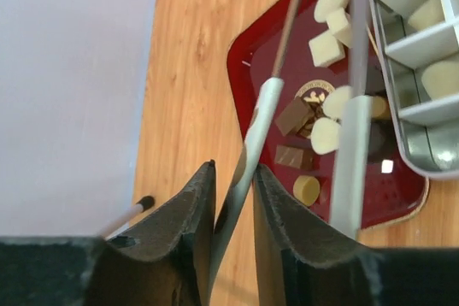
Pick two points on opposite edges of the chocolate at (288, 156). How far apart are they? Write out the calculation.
Actual size ≈ 3.6 cm
Edges: (275, 154), (313, 160)
Size in pixels = √((313 − 275)² + (160 − 154)²) = 38 px
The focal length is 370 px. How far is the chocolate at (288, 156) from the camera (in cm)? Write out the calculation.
Distance from the camera = focal length × actual size ÷ size in pixels = 370 × 3.6 ÷ 38 = 35.1 cm
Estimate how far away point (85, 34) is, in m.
0.560
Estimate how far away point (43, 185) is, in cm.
52.7
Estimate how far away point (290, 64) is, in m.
0.383
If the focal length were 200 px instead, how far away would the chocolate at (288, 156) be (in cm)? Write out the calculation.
Distance from the camera = focal length × actual size ÷ size in pixels = 200 × 3.6 ÷ 38 = 18.9 cm
